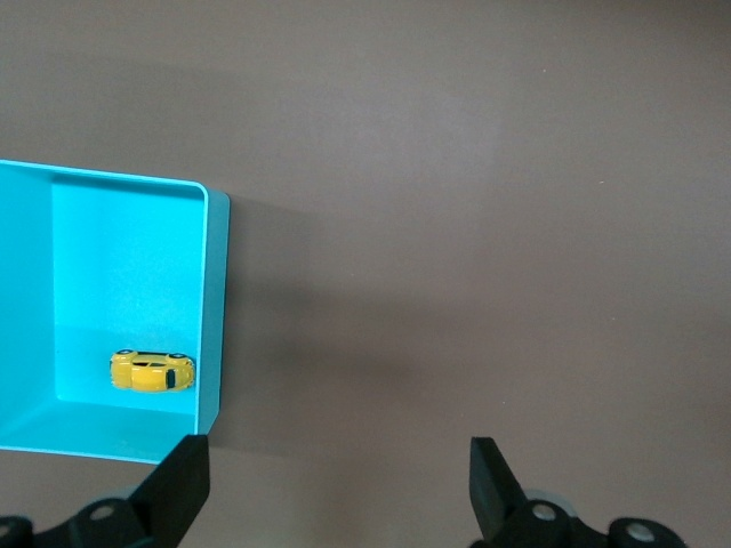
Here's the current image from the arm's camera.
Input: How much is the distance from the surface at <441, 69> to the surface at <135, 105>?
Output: The distance from the surface at <441, 69> to the surface at <135, 105> is 36.6 cm.
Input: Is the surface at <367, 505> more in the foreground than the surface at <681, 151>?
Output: No.
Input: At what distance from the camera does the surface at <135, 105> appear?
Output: Seen from the camera, the surface at <135, 105> lies at a depth of 52.4 cm.
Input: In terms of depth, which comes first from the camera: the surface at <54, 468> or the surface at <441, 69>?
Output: In this photo, of the surface at <54, 468> and the surface at <441, 69>, the one closer to the camera is the surface at <441, 69>.
